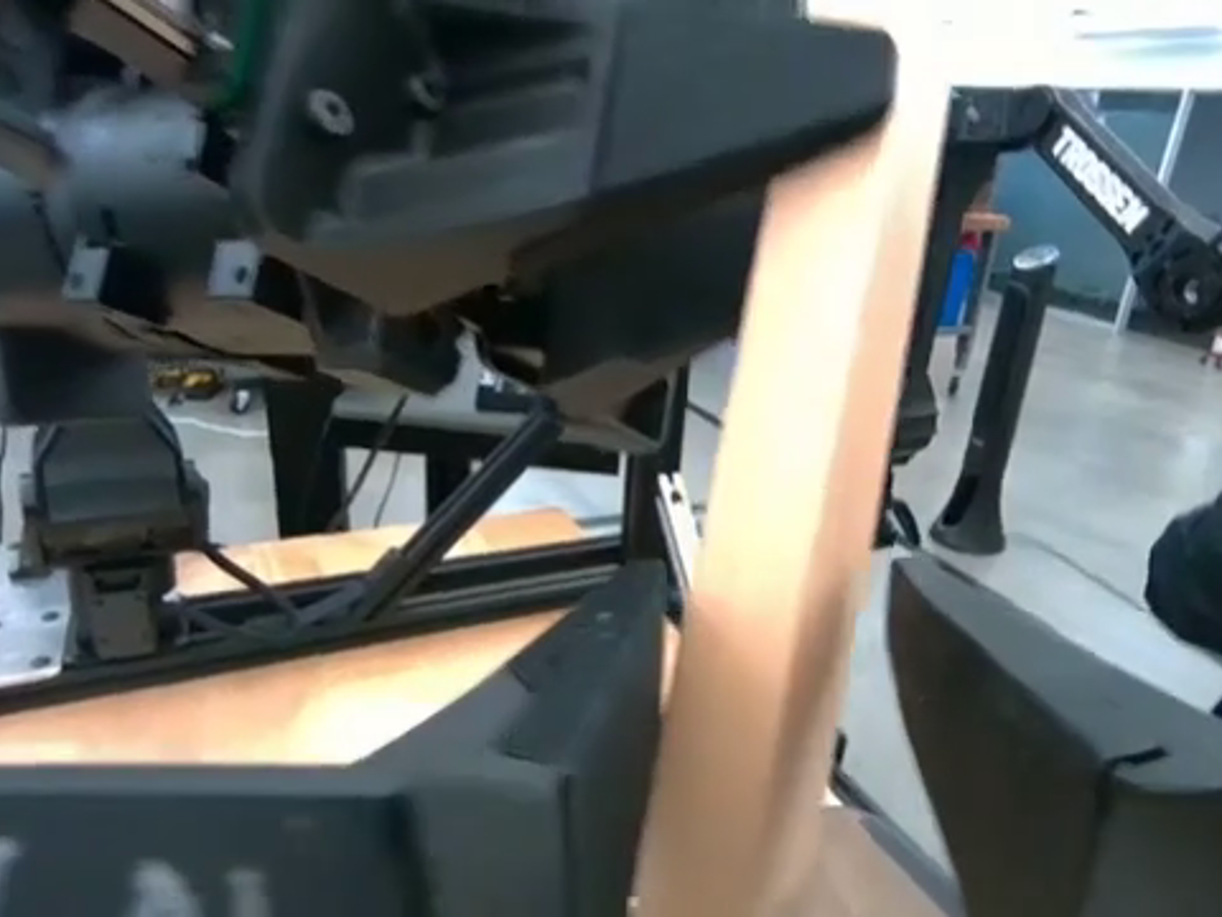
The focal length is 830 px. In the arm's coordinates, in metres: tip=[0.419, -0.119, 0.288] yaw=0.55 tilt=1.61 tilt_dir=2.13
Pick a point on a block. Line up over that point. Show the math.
Block: pixel (790, 436)
Going straight down, the gripper lands at: (770, 611)
Gap right in the image ≈ -0.002 m
Gap up in the image ≈ -0.008 m (measured in the arm's xy plane; from this camera angle, the point appears above the landing spot)
Image right, in the arm's axes = (cos(yaw), sin(yaw)) = (cos(0.55), sin(0.55)) = (0.853, 0.523)
Image up, in the arm's axes = (-sin(yaw), cos(yaw)) = (-0.523, 0.853)
Move = gap right * image right + gap up * image up = -0.002 * (0.853, 0.523) + (-0.008) * (-0.523, 0.853) = (0.002, -0.008) m
Goal = tip + move = (0.419, -0.119) + (0.002, -0.008) = (0.421, -0.127) m
Length of the move = sqrt(0.002^2 + (-0.008)^2) = 0.008 m
Lined up before the move (within 0.02 m)? 0.008 < 0.02, so yes
